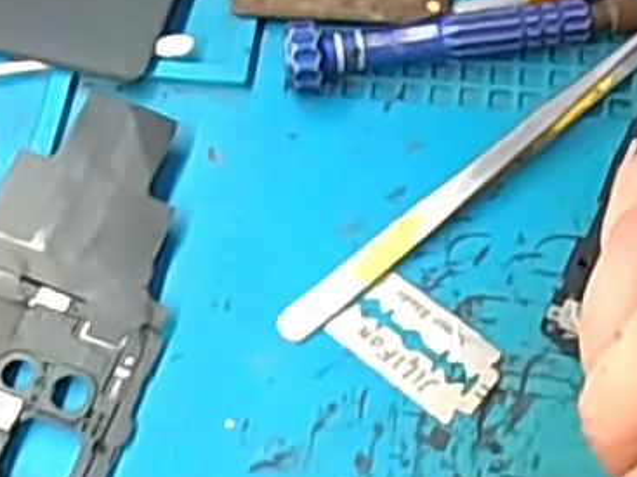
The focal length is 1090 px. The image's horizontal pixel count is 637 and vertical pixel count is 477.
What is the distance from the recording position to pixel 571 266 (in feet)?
0.877

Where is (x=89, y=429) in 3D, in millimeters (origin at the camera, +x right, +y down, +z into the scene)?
(-52, 43, 254)

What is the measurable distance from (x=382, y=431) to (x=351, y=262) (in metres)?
0.041

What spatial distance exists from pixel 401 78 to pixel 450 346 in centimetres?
7.7

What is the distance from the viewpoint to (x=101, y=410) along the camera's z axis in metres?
0.257

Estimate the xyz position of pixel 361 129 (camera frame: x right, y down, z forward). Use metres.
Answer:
(0.012, -0.029, 0.290)

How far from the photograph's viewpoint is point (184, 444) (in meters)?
0.255

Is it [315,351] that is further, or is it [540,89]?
[540,89]

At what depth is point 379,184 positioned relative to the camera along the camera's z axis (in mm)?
283

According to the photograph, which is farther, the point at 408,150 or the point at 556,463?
the point at 408,150

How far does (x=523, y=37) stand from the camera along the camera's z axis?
0.290m

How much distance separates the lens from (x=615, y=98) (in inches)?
11.46

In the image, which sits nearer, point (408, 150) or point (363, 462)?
point (363, 462)

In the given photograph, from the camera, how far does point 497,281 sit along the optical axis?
27.0 cm

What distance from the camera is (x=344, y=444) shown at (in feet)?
0.835

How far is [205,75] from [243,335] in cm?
7.6

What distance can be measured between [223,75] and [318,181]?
41mm

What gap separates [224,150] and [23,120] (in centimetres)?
5.5

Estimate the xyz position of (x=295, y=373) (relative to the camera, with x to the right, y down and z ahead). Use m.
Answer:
(-0.005, 0.032, 0.262)

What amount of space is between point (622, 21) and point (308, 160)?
0.309ft

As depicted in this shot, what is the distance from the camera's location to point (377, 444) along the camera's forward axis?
0.834 feet
